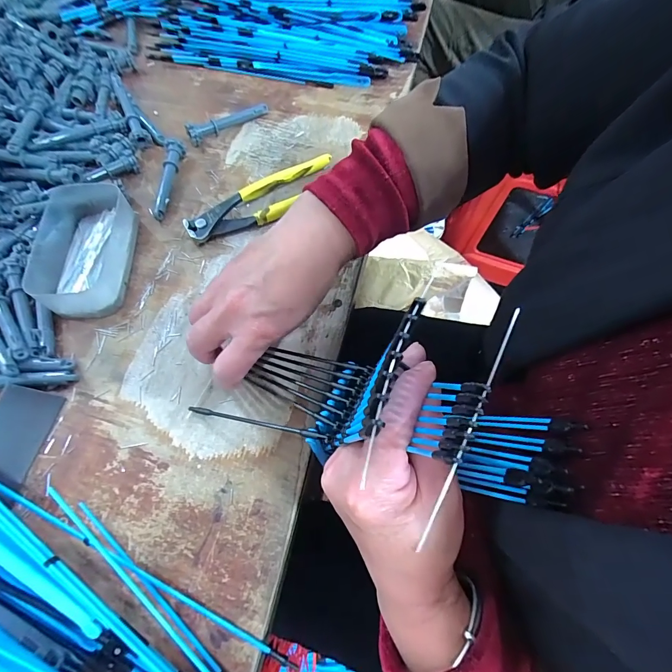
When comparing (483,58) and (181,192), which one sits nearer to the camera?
(483,58)

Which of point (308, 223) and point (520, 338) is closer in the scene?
point (520, 338)

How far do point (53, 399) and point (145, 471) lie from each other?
95 mm

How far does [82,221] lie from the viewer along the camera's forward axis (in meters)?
0.359

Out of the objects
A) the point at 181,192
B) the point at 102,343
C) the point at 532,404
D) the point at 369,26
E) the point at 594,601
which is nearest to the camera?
the point at 594,601

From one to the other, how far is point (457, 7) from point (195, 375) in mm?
931

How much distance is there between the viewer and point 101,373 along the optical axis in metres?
0.291

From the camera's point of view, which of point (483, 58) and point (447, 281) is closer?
point (483, 58)

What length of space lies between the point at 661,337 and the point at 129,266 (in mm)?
378

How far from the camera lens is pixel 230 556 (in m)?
0.234

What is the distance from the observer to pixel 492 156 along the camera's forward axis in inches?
10.46

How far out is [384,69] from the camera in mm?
455

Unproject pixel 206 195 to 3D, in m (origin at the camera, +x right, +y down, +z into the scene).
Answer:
(-0.133, -0.144, 0.379)

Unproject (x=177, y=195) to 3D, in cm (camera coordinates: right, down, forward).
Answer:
(-16.3, -14.3, 37.8)

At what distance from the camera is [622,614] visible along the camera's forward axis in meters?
0.123

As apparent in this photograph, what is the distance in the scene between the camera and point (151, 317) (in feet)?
1.032

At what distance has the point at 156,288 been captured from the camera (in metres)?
0.327

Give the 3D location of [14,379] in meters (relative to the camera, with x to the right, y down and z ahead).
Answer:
(-0.243, 0.033, 0.274)

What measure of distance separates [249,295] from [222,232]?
5.80 inches

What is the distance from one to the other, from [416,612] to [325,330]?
0.196 m

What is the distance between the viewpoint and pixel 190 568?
0.231m

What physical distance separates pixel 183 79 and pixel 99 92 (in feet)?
0.332

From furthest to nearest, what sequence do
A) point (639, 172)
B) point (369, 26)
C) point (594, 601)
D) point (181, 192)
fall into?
point (369, 26), point (181, 192), point (639, 172), point (594, 601)
